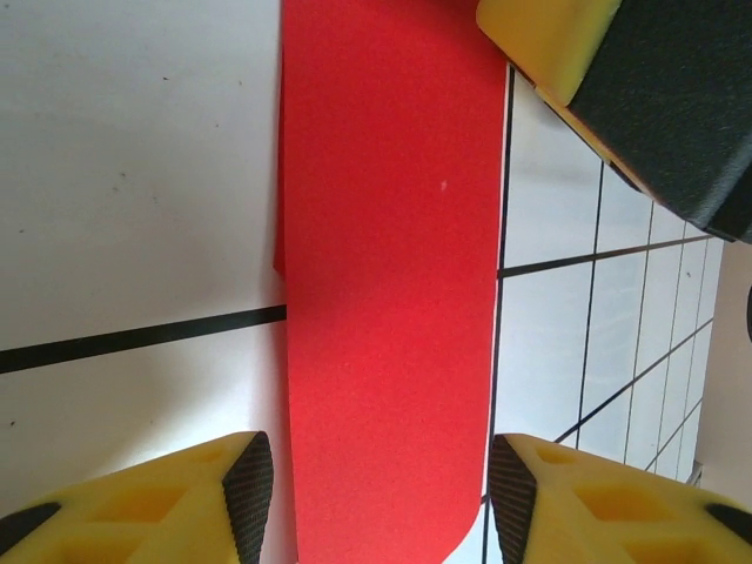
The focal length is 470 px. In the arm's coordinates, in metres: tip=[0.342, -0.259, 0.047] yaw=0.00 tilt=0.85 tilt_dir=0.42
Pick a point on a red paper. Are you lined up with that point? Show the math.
Red paper: pixel (395, 81)
Where the gripper would land, going straight down: (274, 402)
Gap right in the image ≈ 0.042 m
Gap up in the image ≈ 0.085 m
Image right, in the arm's axes = (cos(yaw), sin(yaw)) = (cos(0.00), sin(0.00)) = (1.000, 0.000)
Image up, in the arm's axes = (-sin(yaw), cos(yaw)) = (0.000, 1.000)
Move = gap right × image right + gap up × image up = 0.042 × (1.000, 0.000) + 0.085 × (0.000, 1.000) = (0.042, 0.085) m
Goal = tip + move = (0.342, -0.259) + (0.042, 0.085) = (0.384, -0.174) m
Distance to move = √(0.042² + 0.085²) = 0.095 m
Lined up (within 0.02 m)? 0.095 ≥ 0.02, so no
